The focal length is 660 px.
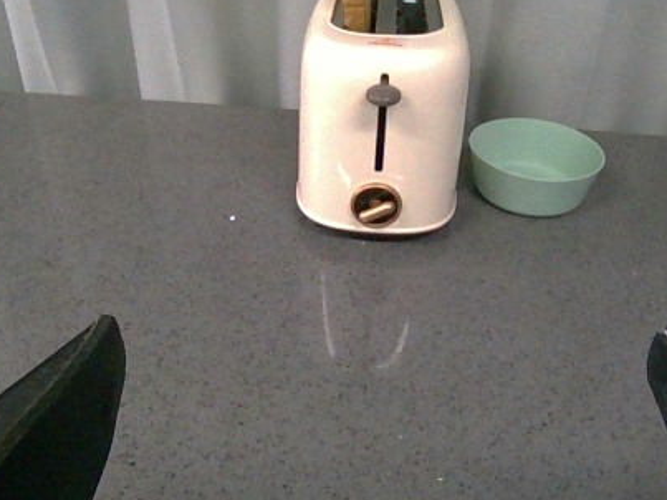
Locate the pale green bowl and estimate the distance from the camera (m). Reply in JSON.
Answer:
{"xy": [535, 164], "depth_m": 0.656}

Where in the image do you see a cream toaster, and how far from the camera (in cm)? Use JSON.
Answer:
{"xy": [384, 108], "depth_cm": 46.5}

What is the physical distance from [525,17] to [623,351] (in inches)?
15.16

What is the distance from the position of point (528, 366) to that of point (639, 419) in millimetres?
71

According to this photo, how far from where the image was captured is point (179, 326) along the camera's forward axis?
1.516ft

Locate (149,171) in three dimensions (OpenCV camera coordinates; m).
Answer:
(-0.180, -0.077, 0.641)

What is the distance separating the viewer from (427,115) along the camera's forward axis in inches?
18.59

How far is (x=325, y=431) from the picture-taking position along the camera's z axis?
1.291 ft

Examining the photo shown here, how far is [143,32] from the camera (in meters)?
0.727

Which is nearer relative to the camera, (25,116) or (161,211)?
(161,211)

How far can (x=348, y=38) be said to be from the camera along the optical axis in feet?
1.534

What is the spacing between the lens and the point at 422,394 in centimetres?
41.8

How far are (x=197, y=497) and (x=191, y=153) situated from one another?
1.316 ft

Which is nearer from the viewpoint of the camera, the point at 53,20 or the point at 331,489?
the point at 331,489

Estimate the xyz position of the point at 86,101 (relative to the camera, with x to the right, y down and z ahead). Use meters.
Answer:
(-0.297, -0.179, 0.779)

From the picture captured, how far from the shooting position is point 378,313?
18.87 inches

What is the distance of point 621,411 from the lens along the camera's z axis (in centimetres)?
41.2

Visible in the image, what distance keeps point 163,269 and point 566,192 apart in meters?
0.341

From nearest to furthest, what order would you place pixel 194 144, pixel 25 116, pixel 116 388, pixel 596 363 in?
pixel 116 388
pixel 596 363
pixel 194 144
pixel 25 116
